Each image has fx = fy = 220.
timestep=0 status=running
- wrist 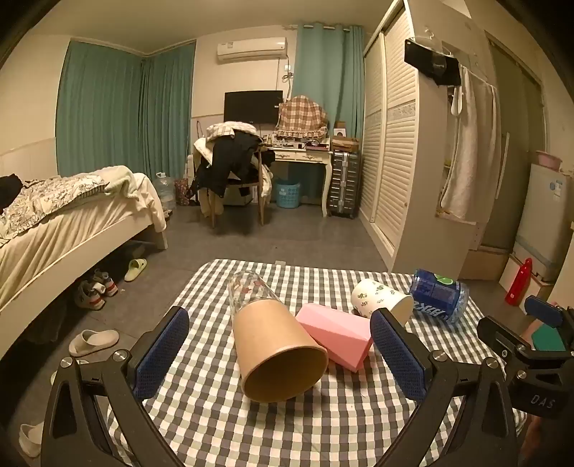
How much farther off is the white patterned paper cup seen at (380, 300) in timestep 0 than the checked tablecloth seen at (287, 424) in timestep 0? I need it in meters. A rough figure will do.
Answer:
0.1 meters
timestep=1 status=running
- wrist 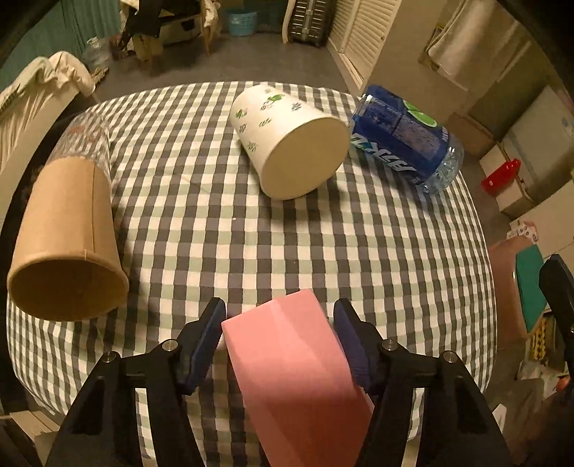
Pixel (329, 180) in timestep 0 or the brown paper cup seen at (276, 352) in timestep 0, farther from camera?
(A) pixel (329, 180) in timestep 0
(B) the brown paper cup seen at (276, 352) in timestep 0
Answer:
(A)
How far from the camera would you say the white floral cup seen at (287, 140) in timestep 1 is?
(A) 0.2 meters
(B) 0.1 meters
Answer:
(B)
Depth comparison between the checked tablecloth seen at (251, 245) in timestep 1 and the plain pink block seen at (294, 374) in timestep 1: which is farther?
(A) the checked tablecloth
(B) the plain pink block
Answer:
(A)
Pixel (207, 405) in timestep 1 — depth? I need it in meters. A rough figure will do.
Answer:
0.1 meters
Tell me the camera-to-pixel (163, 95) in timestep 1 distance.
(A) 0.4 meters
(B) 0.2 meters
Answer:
(B)
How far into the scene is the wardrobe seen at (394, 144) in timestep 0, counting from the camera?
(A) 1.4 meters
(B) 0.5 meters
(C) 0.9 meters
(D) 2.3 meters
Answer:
(A)
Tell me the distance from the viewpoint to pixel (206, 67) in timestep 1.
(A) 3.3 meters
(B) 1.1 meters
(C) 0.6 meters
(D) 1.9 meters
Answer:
(B)
